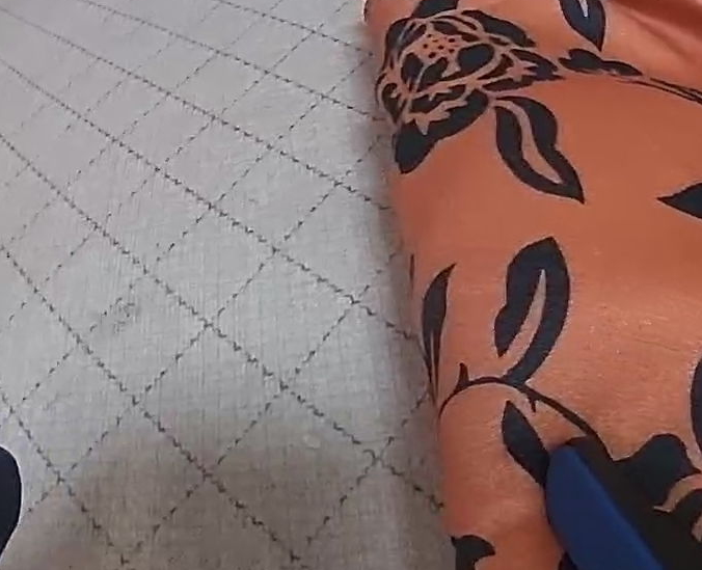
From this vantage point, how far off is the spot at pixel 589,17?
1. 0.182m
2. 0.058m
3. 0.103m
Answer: 1. 0.182m
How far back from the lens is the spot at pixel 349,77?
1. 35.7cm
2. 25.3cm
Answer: 2. 25.3cm
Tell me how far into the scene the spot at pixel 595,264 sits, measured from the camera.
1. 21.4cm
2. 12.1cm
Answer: 2. 12.1cm
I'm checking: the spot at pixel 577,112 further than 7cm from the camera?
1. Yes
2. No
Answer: 1. Yes
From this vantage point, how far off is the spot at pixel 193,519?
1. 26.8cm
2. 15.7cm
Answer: 2. 15.7cm
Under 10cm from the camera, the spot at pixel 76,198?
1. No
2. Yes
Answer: 1. No
